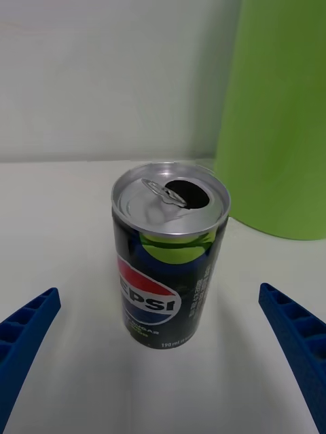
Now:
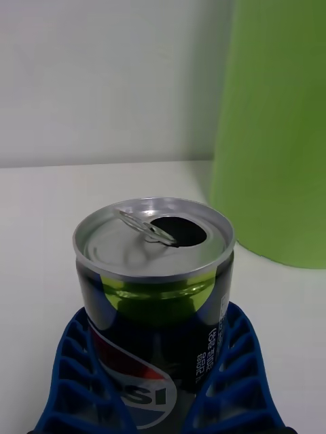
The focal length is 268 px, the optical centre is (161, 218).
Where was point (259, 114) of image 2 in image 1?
[259, 110]
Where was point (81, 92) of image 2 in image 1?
[101, 96]
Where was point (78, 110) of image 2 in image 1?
[97, 111]
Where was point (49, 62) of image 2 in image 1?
[76, 70]
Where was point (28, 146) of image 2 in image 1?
[49, 143]
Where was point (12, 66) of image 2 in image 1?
[43, 72]
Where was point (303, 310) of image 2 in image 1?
[296, 269]
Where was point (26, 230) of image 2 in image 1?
[54, 212]
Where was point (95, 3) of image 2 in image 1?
[119, 23]
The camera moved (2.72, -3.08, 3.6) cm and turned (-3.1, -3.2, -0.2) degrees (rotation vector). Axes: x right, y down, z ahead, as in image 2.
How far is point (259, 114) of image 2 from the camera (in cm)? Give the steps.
Match in image 1: (259, 110)
Lens distortion: small
Without the rotation = (259, 110) rotated by (3.1, 3.2, 0.2) degrees = (279, 90)
Parallax in y = 90 - 114 = -24 px
Pixels from centre = 90 - 218 = -128 px
Depth = (focal length * move down - pixels from centre * move ahead) / parallax = (268 * (-3.08) - (-128) * 3.6) / (-24) = (-825.44 - (-460.8)) / (-24) = -364.64 / (-24) = 15.2 cm
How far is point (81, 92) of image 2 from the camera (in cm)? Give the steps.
Match in image 1: (101, 96)
Lens distortion: small
Without the rotation = (101, 96) rotated by (3.1, 3.2, 0.2) degrees = (116, 79)
Parallax in x = 116 - 81 = 35 px
Pixels from centre = 116 - 161 = -45 px
Depth = (focal length * move right - pixels from centre * move ahead) / parallax = (268 * 2.72 - (-45) * 3.6) / 35 = (728.96 - (-162)) / 35 = 890.96 / 35 = 25.5 cm
